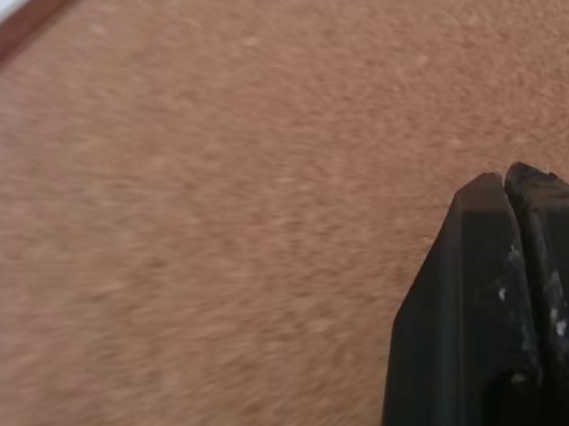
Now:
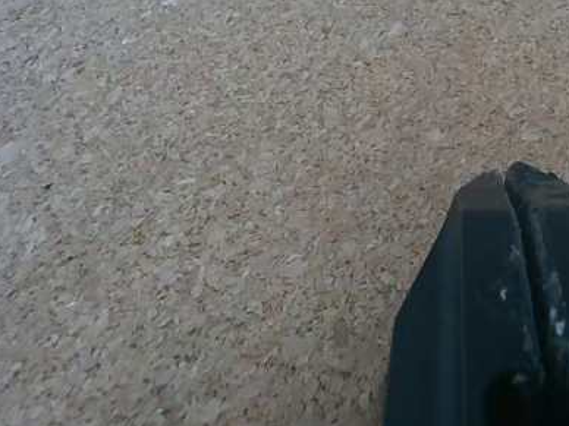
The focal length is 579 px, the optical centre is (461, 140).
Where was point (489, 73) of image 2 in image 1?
[492, 93]
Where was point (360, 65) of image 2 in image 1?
[397, 89]
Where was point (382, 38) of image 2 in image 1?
[412, 67]
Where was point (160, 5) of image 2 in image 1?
[243, 45]
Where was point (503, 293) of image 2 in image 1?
on the gripper
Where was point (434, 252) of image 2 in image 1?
on the gripper
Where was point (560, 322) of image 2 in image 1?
on the gripper
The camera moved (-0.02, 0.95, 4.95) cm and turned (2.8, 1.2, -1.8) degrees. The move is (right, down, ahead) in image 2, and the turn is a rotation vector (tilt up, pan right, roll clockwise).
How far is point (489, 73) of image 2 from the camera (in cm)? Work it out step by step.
Same point in image 1: (492, 93)
Lens distortion: small
With the camera's turn undone = (492, 93) rotated by (-2.8, -1.2, 1.8) degrees = (481, 122)
Shift in y = 122 − 73 = 49 px
Pixels from centre = 122 − 140 = -18 px
Depth = (focal length × move down − pixels from centre × move ahead) ÷ shift = (579 × 0.95 − (-18) × 4.95) ÷ 49 = (550.05 − (-89.1)) ÷ 49 = 639.15 ÷ 49 = 13.0 cm
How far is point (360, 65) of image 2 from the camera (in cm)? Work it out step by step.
Same point in image 1: (397, 89)
Lens distortion: small
With the camera's turn undone = (397, 89) rotated by (-2.8, -1.2, 1.8) degrees = (386, 115)
Shift in y = 115 − 65 = 50 px
Pixels from centre = 115 − 140 = -25 px
Depth = (focal length × move down − pixels from centre × move ahead) ÷ shift = (579 × 0.95 − (-25) × 4.95) ÷ 50 = (550.05 − (-123.75)) ÷ 50 = 673.8 ÷ 50 = 13.5 cm
